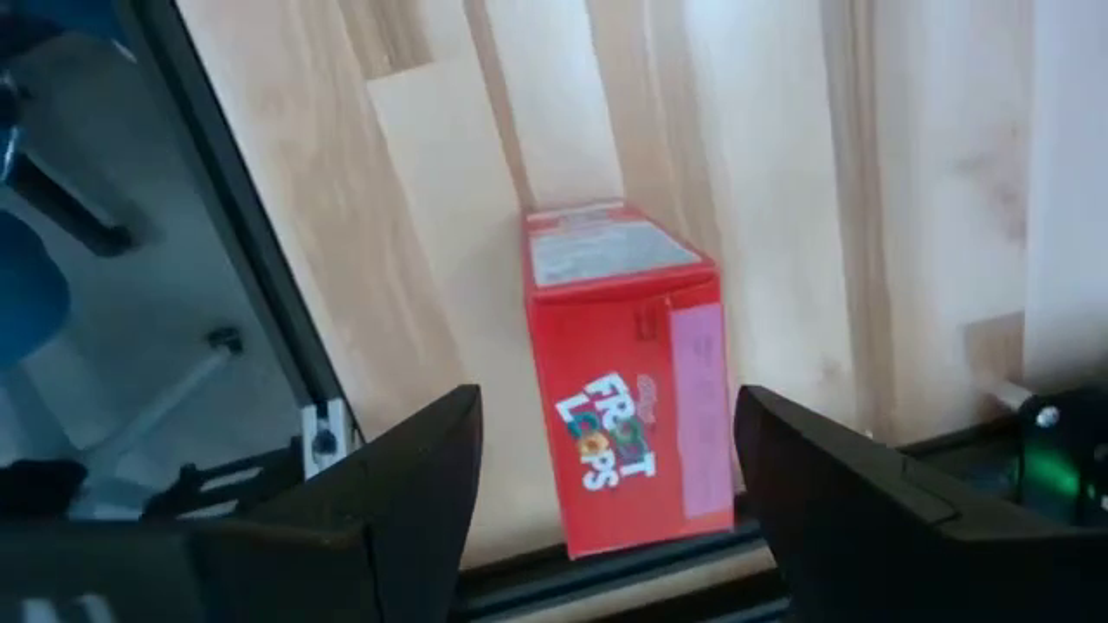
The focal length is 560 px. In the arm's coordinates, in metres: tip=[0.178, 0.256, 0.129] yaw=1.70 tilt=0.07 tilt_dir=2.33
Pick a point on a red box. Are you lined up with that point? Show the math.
Red box: pixel (620, 286)
Going straight down, the gripper lands at: (604, 379)
Error right in the picture ≈ 0.003 m
Error up in the picture ≈ 0.020 m
Picture right, in the arm's axes = (cos(yaw), sin(yaw)) = (cos(1.70), sin(1.70)) = (-0.129, 0.992)
Picture up, in the arm's axes = (-sin(yaw), cos(yaw)) = (-0.992, -0.129)
Move = error right × picture right + error up × picture up = 0.003 × (-0.129, 0.992) + 0.020 × (-0.992, -0.129) = (-0.020, 0.000) m
Goal = tip + move = (0.178, 0.256) + (-0.020, 0.000) = (0.158, 0.256) m
Distance to move = √((-0.020)² + 0.000²) = 0.02000 m
Lined up (within 0.02 m)? 0.02000 ≥ 0.02, so no
